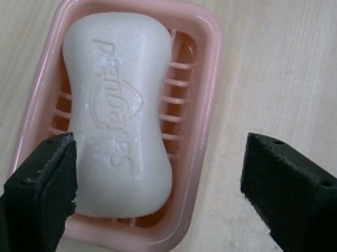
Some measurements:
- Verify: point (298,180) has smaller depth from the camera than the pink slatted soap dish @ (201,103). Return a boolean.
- true
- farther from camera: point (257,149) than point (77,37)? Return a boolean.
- false
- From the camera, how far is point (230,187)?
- ~0.161 metres
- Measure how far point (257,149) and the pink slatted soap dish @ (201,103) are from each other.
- ~0.047 metres
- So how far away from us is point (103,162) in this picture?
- ~0.111 metres
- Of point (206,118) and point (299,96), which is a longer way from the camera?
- point (299,96)
